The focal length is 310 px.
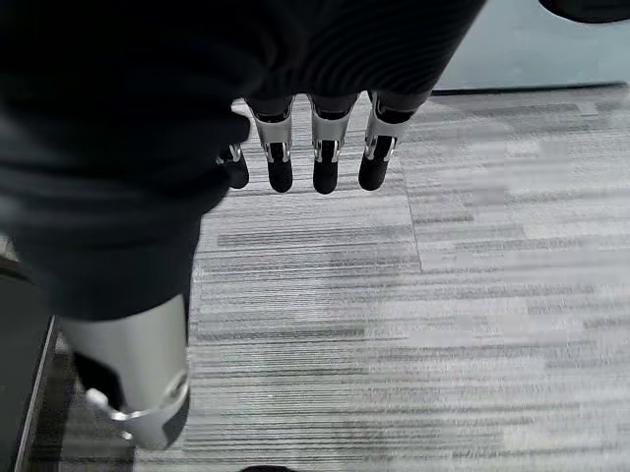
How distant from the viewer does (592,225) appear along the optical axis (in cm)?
64.7

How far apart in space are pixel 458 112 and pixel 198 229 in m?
0.864

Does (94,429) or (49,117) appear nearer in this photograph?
(49,117)

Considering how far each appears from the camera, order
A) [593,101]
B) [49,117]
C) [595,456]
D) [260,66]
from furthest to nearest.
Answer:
[593,101] → [595,456] → [260,66] → [49,117]

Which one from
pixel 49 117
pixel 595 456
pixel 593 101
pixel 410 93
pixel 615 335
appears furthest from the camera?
pixel 593 101

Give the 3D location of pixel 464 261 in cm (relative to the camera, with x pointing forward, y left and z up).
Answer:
(62.9, -33.4, -2.1)

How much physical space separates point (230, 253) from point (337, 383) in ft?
1.091

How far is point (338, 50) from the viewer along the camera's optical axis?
72 mm

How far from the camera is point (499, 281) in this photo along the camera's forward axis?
61.3 cm

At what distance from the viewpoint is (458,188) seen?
2.252ft

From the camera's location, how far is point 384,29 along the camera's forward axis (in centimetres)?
6.9

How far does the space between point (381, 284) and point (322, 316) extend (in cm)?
13.5

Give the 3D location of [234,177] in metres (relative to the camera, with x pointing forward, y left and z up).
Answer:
(0.178, 0.038, 0.042)

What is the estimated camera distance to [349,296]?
2.011 ft

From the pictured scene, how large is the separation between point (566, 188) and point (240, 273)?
0.734m

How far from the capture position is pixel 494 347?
56.9 centimetres

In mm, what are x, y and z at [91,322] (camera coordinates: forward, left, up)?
(51, 34, -12)

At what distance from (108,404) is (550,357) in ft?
2.362

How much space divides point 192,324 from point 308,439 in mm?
297

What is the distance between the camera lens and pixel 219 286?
63.0cm

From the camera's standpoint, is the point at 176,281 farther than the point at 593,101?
No

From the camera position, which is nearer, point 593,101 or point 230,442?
point 230,442

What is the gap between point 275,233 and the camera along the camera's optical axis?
26.26 inches
